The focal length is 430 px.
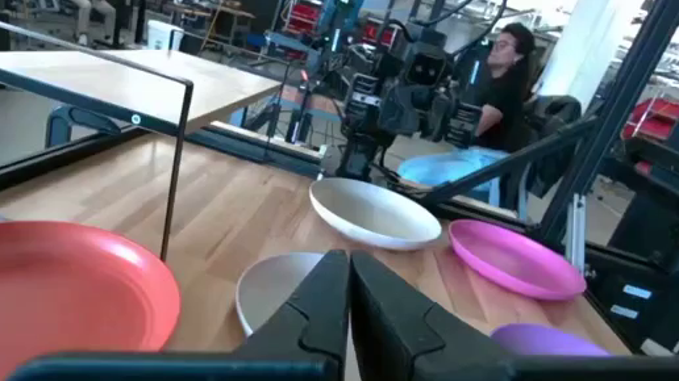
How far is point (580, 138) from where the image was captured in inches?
28.61

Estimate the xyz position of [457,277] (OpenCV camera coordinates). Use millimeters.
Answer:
(152, 114, 561)

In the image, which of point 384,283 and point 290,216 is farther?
point 290,216

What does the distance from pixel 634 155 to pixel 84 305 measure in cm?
87.6

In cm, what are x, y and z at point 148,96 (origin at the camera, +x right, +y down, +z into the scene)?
(-17.3, -8.5, 37.3)

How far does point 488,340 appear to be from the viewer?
65mm

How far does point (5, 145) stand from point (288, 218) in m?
2.66

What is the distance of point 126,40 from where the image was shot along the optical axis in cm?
435.8

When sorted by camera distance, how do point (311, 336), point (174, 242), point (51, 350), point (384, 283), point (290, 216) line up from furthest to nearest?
point (290, 216) → point (174, 242) → point (51, 350) → point (384, 283) → point (311, 336)

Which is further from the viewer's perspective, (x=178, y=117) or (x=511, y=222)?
(x=511, y=222)

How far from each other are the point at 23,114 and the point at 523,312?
3.52 m

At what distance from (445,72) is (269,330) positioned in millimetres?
567

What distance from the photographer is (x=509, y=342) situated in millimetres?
432

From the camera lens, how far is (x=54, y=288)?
32.6 centimetres

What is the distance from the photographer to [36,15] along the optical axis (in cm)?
421.3

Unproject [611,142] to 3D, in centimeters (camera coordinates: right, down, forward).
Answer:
(43.7, -7.7, 71.0)

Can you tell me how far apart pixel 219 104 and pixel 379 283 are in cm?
38.6

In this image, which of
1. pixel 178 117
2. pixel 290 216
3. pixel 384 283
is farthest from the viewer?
pixel 290 216

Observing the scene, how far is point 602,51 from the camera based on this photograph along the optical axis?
3987 millimetres

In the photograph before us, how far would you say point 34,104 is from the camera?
3174 millimetres

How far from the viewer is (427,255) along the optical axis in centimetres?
60.0

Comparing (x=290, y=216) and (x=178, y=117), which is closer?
(x=178, y=117)

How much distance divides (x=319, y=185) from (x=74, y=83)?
1.253 feet
